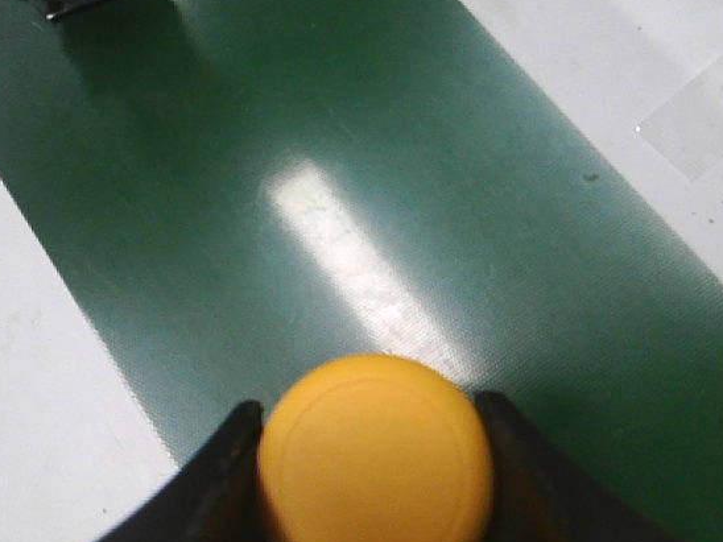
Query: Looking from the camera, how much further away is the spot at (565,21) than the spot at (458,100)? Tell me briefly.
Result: Close to 0.076 m.
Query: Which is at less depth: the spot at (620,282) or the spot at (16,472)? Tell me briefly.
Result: That would be the spot at (620,282).
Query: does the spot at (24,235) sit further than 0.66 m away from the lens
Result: no
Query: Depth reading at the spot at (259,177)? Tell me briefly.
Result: Around 0.198 m.
